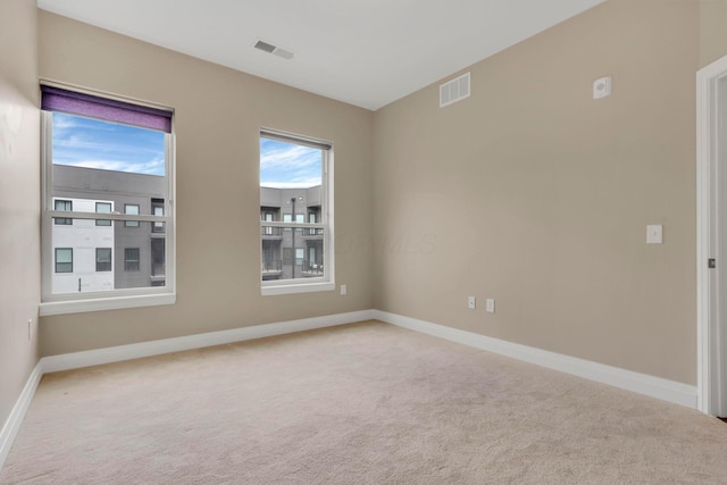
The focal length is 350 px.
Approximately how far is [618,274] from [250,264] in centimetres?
333

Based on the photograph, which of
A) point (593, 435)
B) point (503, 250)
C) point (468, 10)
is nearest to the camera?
point (593, 435)

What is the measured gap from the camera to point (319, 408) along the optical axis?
7.34ft

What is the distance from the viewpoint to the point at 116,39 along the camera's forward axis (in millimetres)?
3090

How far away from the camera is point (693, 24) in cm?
226

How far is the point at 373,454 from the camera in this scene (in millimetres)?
1733

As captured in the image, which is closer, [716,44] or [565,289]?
[716,44]

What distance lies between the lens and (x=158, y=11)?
2.82 meters

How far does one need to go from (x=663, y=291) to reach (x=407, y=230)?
253 cm

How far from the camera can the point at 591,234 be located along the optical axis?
274cm

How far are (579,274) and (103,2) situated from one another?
13.9 feet

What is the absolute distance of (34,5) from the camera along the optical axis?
265 cm

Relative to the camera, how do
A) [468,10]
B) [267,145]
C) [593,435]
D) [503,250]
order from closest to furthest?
[593,435], [468,10], [503,250], [267,145]

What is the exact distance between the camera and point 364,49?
11.1ft

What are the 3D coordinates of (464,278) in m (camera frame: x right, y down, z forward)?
(1.05, 0.38, 3.71)

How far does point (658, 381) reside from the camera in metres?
2.40

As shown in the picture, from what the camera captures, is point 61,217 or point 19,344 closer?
point 19,344

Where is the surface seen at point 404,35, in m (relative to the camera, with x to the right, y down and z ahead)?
(0.37, -1.84, 3.16)

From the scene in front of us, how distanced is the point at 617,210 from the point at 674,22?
1.26 m

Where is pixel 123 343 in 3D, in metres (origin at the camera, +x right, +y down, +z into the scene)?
(-2.12, 0.89, 3.13)

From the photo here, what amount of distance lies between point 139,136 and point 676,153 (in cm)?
435

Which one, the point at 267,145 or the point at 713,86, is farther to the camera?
the point at 267,145

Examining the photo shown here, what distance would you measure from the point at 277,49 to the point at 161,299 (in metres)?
2.59
